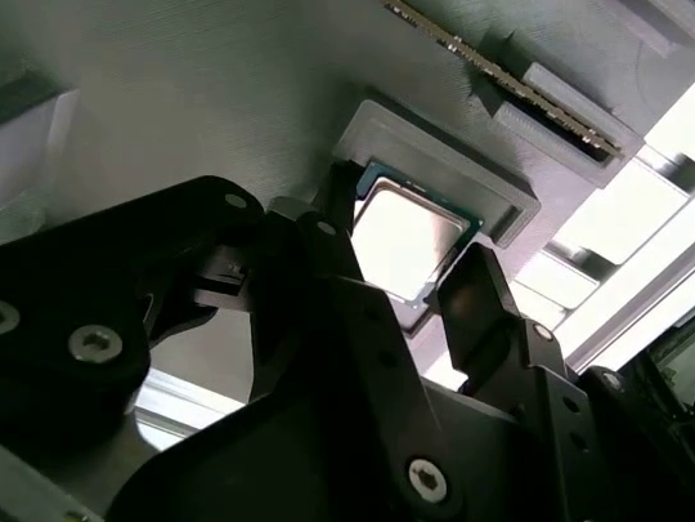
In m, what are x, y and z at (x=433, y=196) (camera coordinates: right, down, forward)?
(0.024, -0.018, 0.142)

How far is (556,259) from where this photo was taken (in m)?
0.172

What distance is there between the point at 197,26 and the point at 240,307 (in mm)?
72

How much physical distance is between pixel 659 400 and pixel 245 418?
3.911 feet

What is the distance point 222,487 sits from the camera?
0.199 ft

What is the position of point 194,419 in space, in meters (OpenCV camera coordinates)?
(-0.068, 0.070, 0.228)

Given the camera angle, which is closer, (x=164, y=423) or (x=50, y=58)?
(x=50, y=58)

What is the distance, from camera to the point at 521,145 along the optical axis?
14.3 centimetres

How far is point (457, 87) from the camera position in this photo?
5.32 inches

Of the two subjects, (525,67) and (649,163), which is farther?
(649,163)

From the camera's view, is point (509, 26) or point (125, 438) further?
point (509, 26)

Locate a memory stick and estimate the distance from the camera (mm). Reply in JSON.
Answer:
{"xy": [474, 54], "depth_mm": 107}

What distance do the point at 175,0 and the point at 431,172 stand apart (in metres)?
0.078

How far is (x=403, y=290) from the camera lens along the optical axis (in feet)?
0.513

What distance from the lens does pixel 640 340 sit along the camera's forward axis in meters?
0.189

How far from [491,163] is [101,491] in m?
0.122

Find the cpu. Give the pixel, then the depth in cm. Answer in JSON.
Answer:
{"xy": [402, 237], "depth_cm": 14.6}

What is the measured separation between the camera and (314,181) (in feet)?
0.500

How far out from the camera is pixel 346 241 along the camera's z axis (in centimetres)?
11.5
